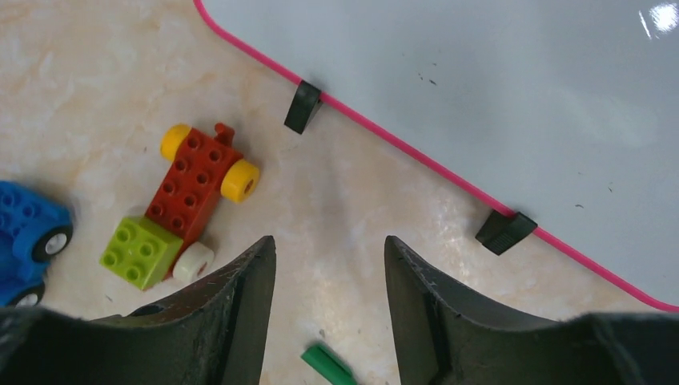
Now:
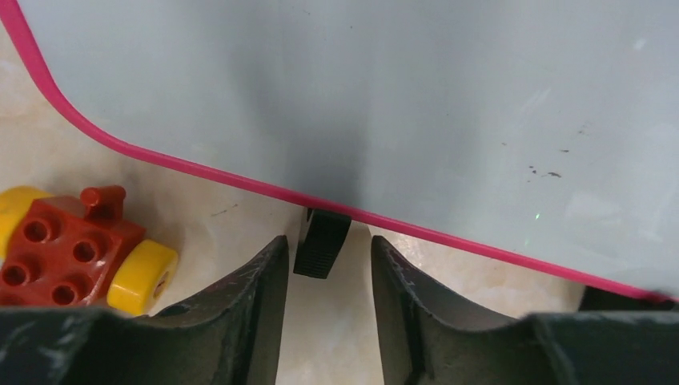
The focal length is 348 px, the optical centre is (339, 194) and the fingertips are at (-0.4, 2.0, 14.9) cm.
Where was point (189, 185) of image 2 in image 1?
[270, 131]
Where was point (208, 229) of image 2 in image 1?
[278, 160]
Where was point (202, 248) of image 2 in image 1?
[274, 171]
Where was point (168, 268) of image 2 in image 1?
[253, 177]
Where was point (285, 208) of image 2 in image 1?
[325, 152]
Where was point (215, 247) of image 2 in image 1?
[281, 172]
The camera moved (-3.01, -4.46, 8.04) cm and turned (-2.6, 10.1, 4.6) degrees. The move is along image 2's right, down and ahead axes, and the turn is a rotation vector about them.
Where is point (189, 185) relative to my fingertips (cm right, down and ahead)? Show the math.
Match in image 1: (270, 131)
Lens distortion: small
Without the rotation = (270, 131) rotated by (2.6, -10.1, -4.6) degrees = (196, 119)
Disparity in y = 119 − 185 = -66 px
Pixels from centre = 119 − 194 = -75 px
Depth = (focal length × move down − pixels from centre × move ahead) / disparity = (348 × (-4.46) − (-75) × 8.04) / (-66) = (-1552.08 − (-603)) / (-66) = -949.08 / (-66) = 14.4 cm
Right of the camera = (x − centre x) × depth / focal length = (189 − 339) × 14.4 / 348 = -6.2 cm
Down from the camera = (y − centre y) × depth / focal length = (185 − 194) × 14.4 / 348 = -0.4 cm
From the fingertips = (right, down, depth) − fingertips = (-6.2, -0.4, 14.4) − (-0.4, 2.0, 14.9) = (-5.8, -2.4, -0.5) cm
Would closing now pinch that exact spot? no
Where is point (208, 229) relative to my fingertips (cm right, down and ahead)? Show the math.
Match in image 1: (278, 160)
Lens distortion: small
Without the rotation = (278, 160) rotated by (2.6, -10.1, -4.6) degrees = (208, 150)
Disparity in y = 150 − 229 = -79 px
Pixels from centre = 150 − 194 = -44 px
Depth = (focal length × move down − pixels from centre × move ahead) / disparity = (348 × (-4.46) − (-44) × 8.04) / (-79) = (-1552.08 − (-353.76)) / (-79) = -1198.32 / (-79) = 15.2 cm
Right of the camera = (x − centre x) × depth / focal length = (208 − 339) × 15.2 / 348 = -5.7 cm
Down from the camera = (y − centre y) × depth / focal length = (229 − 194) × 15.2 / 348 = 1.5 cm
From the fingertips = (right, down, depth) − fingertips = (-5.7, 1.5, 15.2) − (-0.4, 2.0, 14.9) = (-5.3, -0.5, 0.3) cm
Would closing now pinch that exact spot? no
